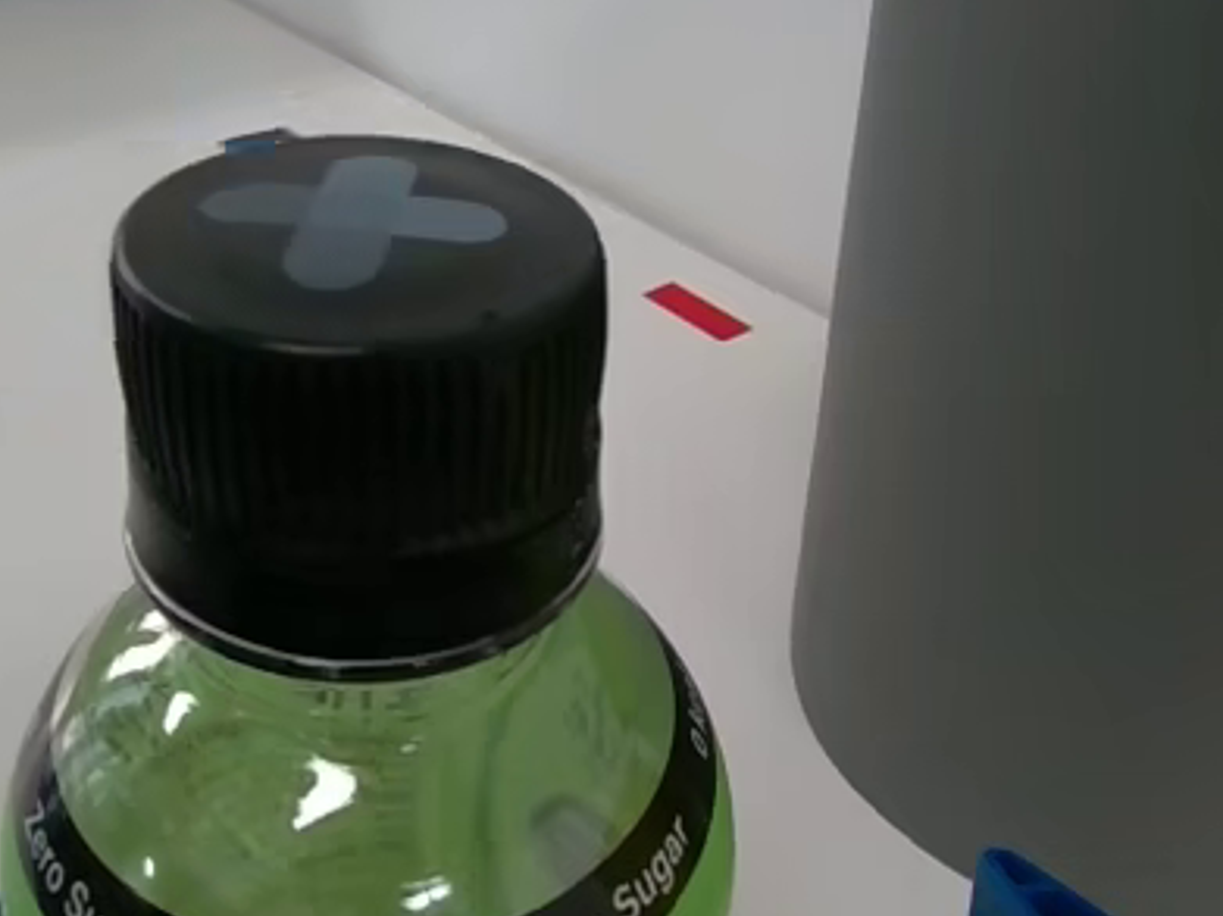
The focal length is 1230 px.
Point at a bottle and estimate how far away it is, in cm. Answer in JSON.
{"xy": [370, 914], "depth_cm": 8.1}
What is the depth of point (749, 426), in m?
0.43
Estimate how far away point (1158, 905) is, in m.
0.28
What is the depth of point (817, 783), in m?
0.31
